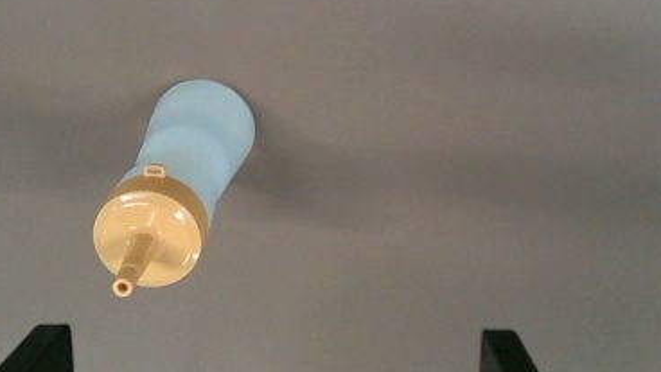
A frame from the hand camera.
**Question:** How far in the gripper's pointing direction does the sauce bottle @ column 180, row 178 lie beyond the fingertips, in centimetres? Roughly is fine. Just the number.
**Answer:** 18

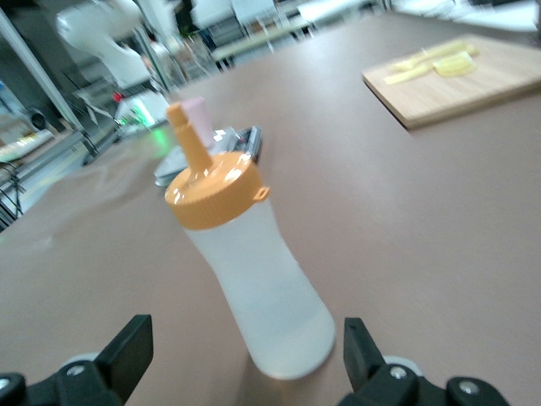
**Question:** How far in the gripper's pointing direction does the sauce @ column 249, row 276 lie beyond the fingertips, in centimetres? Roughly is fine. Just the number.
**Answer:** 3

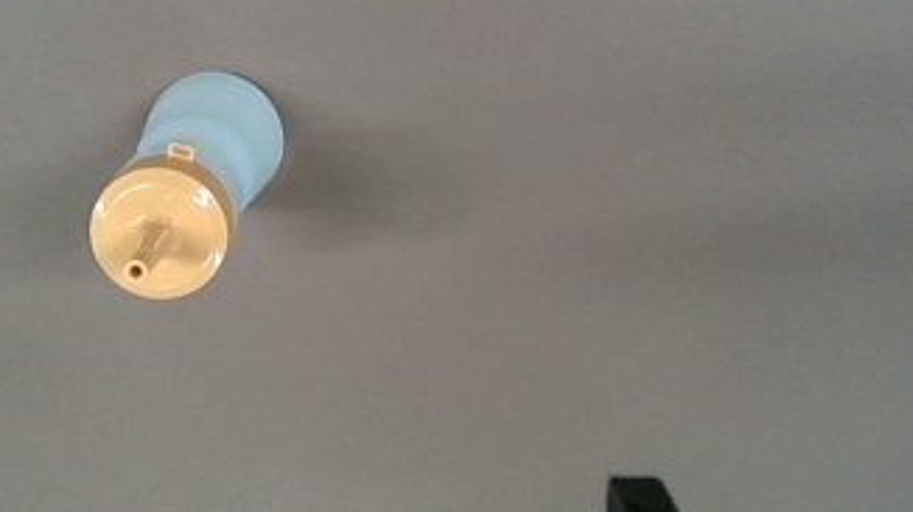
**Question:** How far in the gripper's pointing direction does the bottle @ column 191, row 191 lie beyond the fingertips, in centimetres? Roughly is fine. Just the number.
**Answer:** 24

